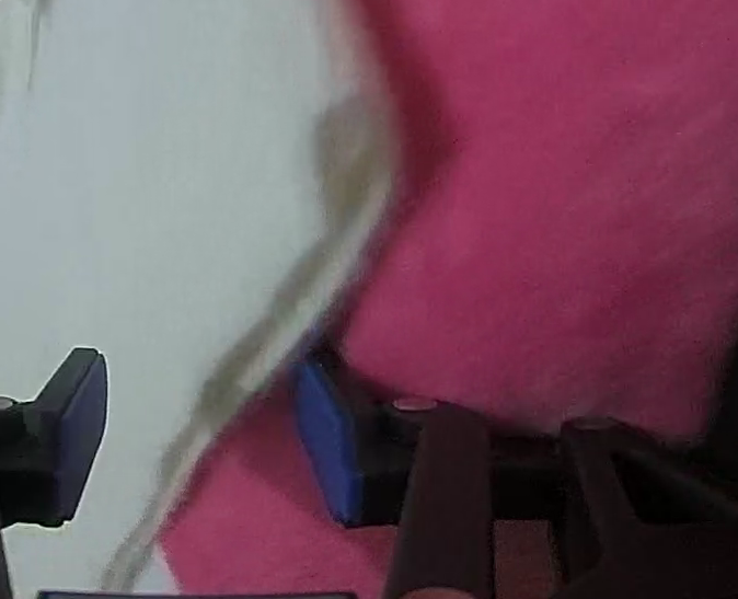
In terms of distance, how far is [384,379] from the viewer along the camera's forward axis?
141 mm

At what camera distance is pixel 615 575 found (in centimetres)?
6.5

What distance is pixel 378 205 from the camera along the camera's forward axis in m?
0.134

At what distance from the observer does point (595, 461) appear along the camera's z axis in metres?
0.088

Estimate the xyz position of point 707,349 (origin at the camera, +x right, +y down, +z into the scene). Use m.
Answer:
(0.043, 0.007, 0.097)

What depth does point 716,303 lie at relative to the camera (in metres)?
0.094

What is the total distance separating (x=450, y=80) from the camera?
126 mm

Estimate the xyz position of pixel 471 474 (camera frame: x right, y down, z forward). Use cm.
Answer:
(1.2, 1.9, 8.8)

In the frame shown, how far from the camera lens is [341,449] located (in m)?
0.104

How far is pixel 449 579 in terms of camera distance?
2.67 inches

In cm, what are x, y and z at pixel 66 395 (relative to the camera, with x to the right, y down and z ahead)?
(-4.0, 1.4, 10.4)

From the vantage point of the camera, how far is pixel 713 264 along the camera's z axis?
0.304ft
